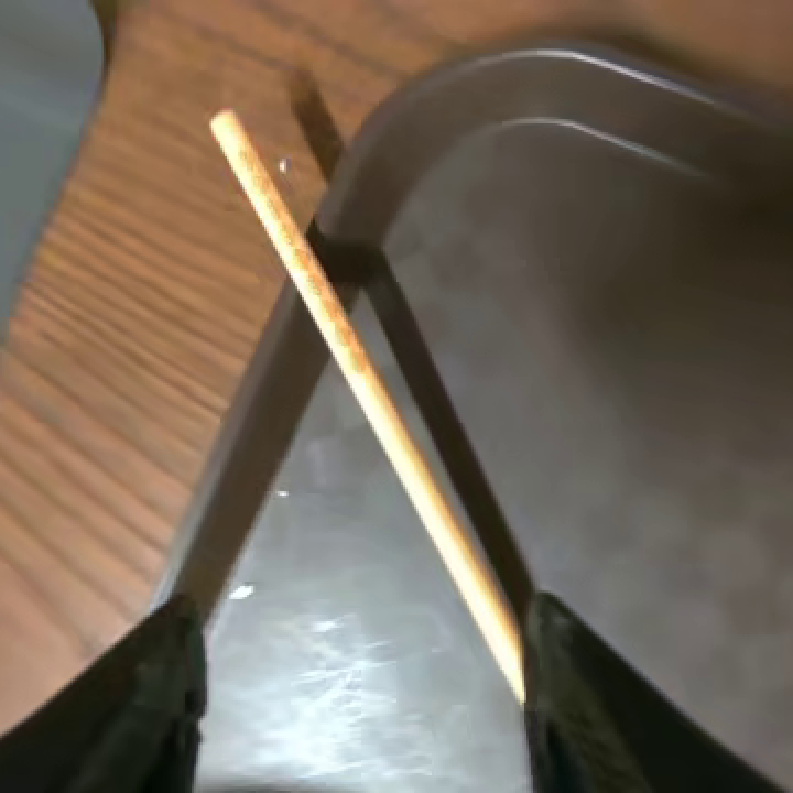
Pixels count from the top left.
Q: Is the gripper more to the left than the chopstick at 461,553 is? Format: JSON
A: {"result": true}
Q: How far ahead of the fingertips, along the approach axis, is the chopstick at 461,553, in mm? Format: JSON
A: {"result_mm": 70}
